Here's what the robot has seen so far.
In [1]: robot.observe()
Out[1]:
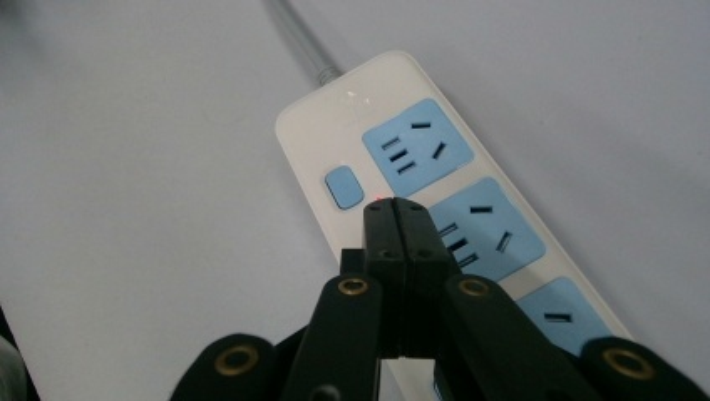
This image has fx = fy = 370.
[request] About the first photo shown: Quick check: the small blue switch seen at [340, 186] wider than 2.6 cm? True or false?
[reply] False
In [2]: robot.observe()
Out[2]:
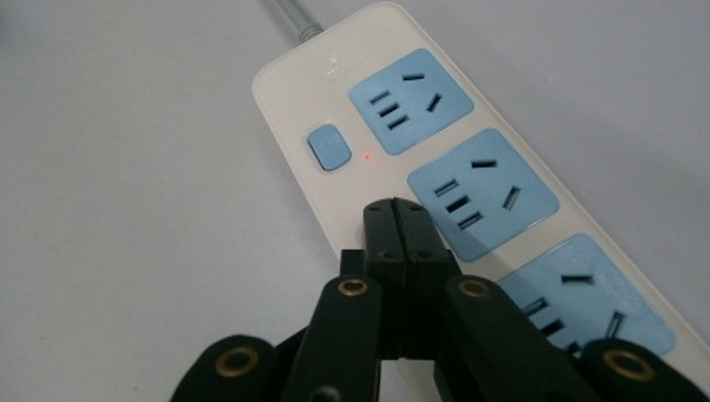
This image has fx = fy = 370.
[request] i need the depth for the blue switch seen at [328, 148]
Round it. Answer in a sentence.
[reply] It's about 13 cm away.
